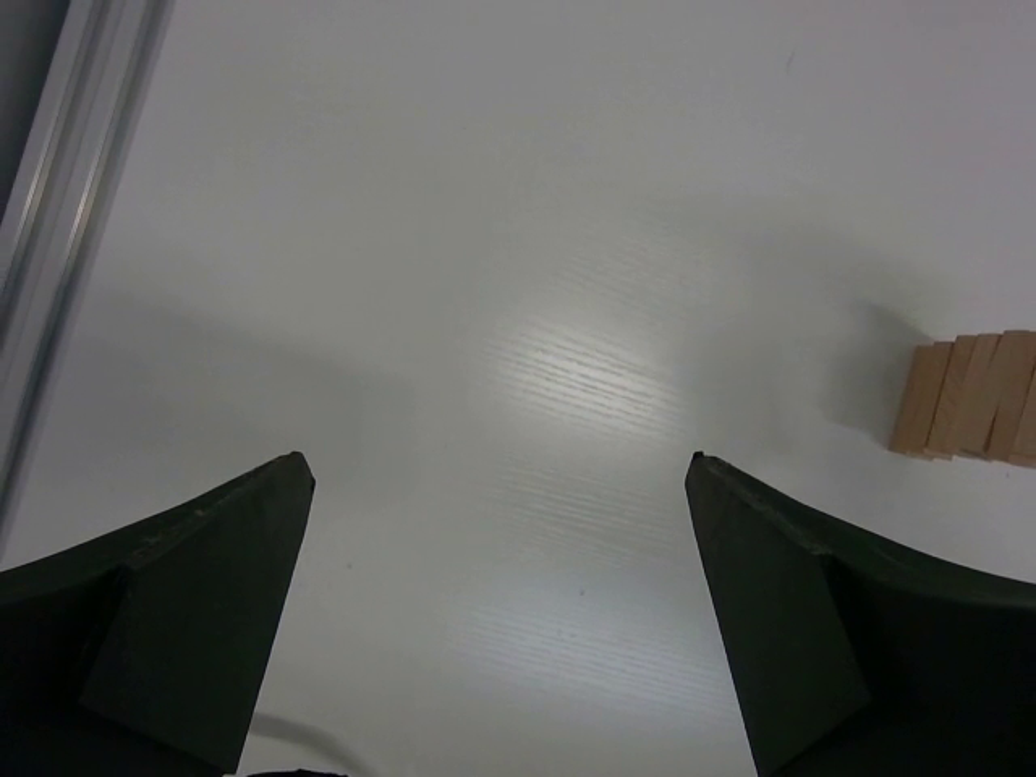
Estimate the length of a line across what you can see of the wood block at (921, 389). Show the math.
Real span ≈ 7.3 cm
Edges: (909, 454), (930, 346)
Apparent span = √((930 − 909)² + (454 − 346)²) = 110 px
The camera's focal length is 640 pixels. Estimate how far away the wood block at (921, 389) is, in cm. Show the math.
Depth = focal length × real span / apparent span = 640 × 7.3 / 110 = 42.5 cm
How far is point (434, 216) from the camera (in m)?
0.355
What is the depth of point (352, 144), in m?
0.344
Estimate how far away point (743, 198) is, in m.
0.394
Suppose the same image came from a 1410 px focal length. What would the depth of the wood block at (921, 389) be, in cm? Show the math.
Depth = focal length × real span / apparent span = 1410 × 7.3 / 110 = 93.6 cm
